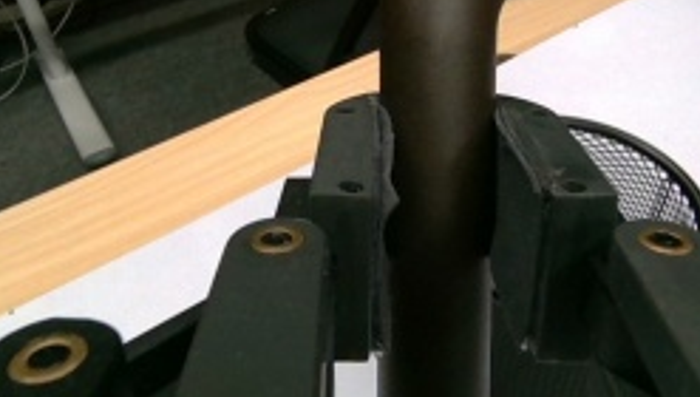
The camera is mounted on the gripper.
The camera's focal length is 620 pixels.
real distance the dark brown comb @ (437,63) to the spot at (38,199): 354 mm
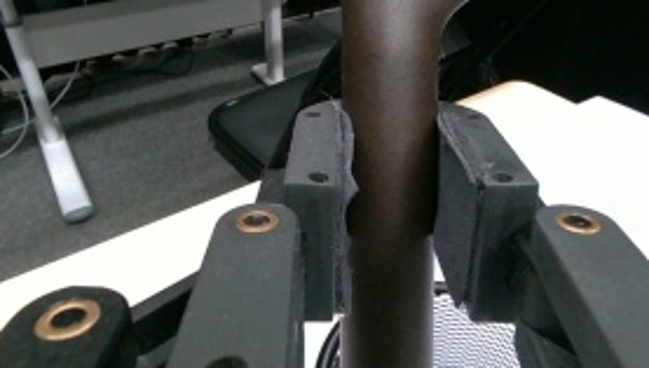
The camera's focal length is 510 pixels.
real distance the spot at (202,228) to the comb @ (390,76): 326 mm
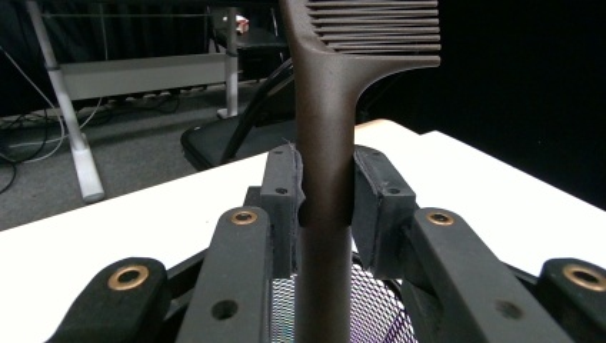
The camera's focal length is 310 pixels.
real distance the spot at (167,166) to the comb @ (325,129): 1454 mm
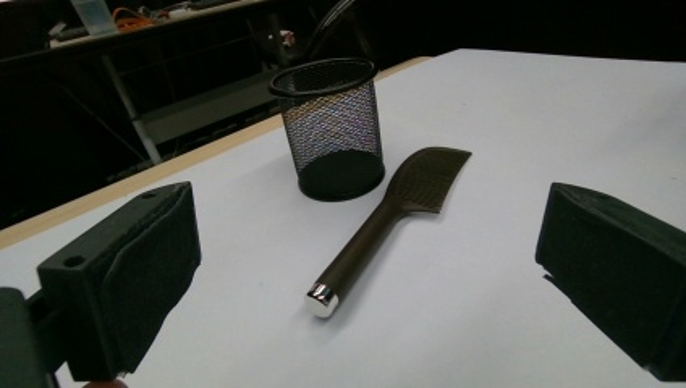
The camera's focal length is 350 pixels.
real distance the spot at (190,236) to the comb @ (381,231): 169 mm
